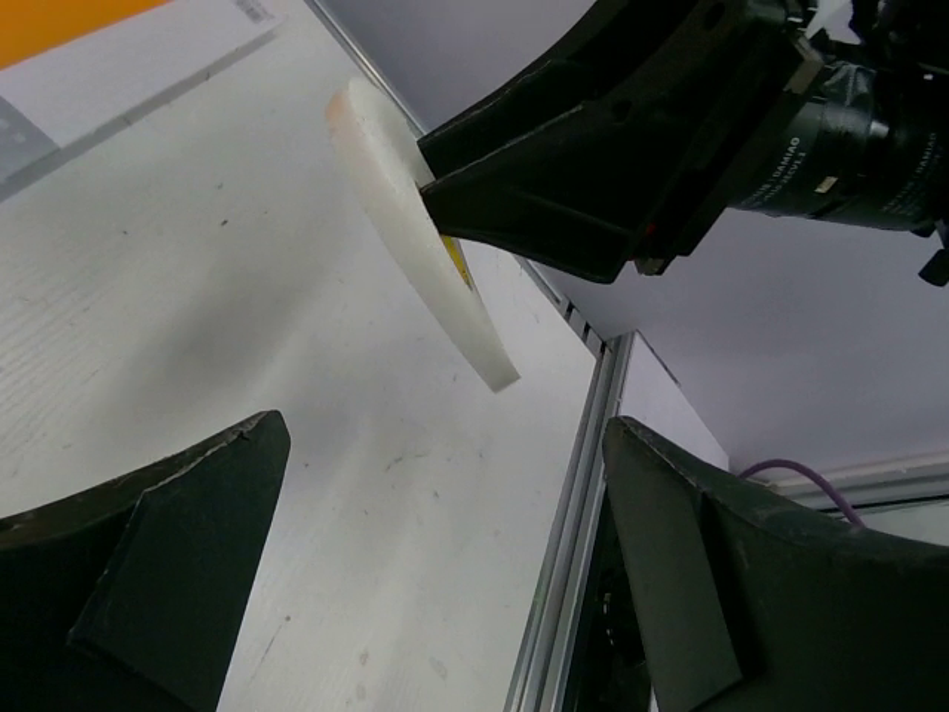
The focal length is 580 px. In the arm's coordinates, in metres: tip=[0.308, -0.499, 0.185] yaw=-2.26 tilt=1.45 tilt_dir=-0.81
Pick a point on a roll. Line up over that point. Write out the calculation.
Roll: at (423, 245)
Where the gripper would land: (186, 529)
Error right in the picture ≈ -0.020 m, after correcting for the viewing angle (in raw pixels, the point is right of the landing spot)
Error up in the picture ≈ 0.040 m
Picture right, in the arm's axes = (cos(yaw), sin(yaw)) = (cos(-2.26), sin(-2.26)) = (-0.636, -0.772)
Picture up, in the arm's axes = (-sin(yaw), cos(yaw)) = (0.772, -0.636)
Move = error right × picture right + error up × picture up = -0.020 × (-0.636, -0.772) + 0.040 × (0.772, -0.636) = (0.044, -0.010) m
Goal = tip + move = (0.308, -0.499) + (0.044, -0.010) = (0.352, -0.509) m
Length of the move = √(0.044² + (-0.010)²) = 0.045 m
Already lined up (within 0.02 m)? 0.045 ≥ 0.02, so no
